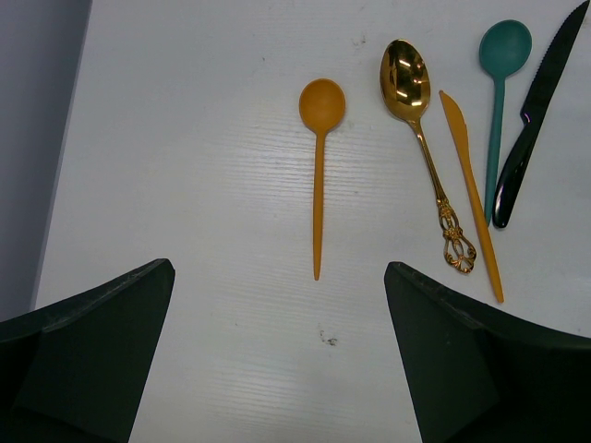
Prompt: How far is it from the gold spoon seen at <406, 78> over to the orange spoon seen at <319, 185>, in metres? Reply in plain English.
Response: Close to 0.115 metres.

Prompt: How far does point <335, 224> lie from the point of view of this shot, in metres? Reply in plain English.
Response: Around 0.316 metres.

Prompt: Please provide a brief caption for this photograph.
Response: Assorted cutlery on a white surface

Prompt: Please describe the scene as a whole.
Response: Several pieces of cutlery lie on a pale surface, mostly toward the upper right of the view. They include an orange spoon, an ornate gold spoon, a narrow orange knife, a teal spoon and a black knife. Two dark gripper fingers extend into the view from the lower left and lower right.

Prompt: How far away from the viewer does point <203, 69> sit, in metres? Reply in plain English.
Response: Looks like 0.352 metres.

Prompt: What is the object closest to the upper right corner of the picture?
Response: A black knife

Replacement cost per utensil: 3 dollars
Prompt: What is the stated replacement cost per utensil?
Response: 3 dollars

